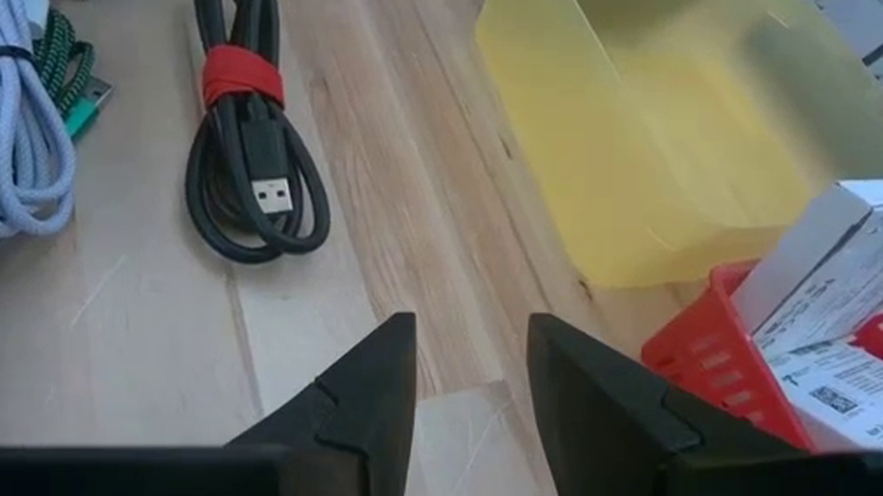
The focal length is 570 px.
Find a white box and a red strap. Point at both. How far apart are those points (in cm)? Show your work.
White box: at (878, 226), depth ≈ 18.4 cm
Red strap: at (240, 72), depth ≈ 19.6 cm
Gap in the image plane ≈ 21.9 cm
Depth gap = 19.6 − 18.4 = 1.2 cm
Distance = √(gap in the image plane² + depth gap²) = √(21.9² + 1.2²) = 21.9 cm
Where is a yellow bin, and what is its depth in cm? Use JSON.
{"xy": [695, 100], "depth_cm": 38.6}
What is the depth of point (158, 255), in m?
0.18
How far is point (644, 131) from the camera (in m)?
0.21
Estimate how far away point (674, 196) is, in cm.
20.1
